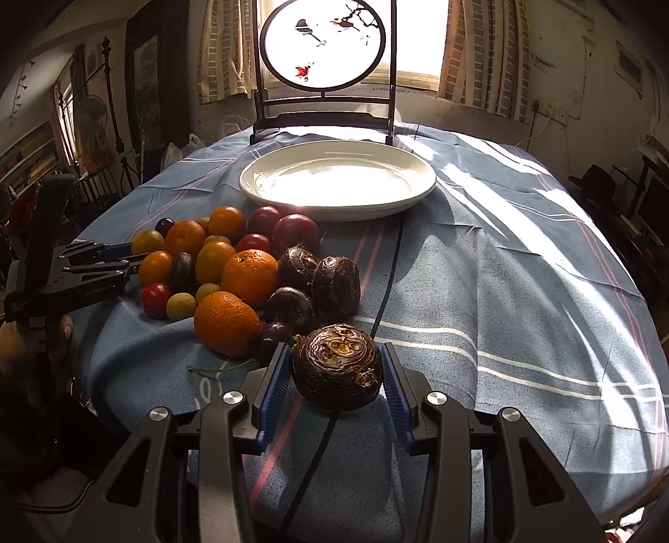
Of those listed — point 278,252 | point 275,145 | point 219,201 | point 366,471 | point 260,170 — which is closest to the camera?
point 366,471

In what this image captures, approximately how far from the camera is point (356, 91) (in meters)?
1.029

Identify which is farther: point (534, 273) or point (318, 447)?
point (534, 273)

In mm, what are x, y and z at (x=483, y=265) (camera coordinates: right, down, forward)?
(141, -18, 217)

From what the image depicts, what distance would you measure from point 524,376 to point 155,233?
1.143 feet

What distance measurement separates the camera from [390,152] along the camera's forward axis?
37.5cm

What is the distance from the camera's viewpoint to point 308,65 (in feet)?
1.500

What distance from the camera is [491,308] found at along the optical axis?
18.1 cm

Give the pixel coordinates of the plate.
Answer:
[258, 189]

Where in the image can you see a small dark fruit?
[272,338]

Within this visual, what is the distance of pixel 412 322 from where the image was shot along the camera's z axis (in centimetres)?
17.3

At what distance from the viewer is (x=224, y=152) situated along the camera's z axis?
51.0 centimetres

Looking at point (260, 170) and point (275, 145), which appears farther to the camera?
point (275, 145)

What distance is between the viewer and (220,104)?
115.3cm

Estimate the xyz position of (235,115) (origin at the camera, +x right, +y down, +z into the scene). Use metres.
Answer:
(-0.588, -0.992, 1.180)

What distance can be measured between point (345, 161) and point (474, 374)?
368 millimetres

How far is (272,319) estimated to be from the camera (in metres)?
0.159

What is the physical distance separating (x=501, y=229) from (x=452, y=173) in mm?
180

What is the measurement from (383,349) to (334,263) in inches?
2.89
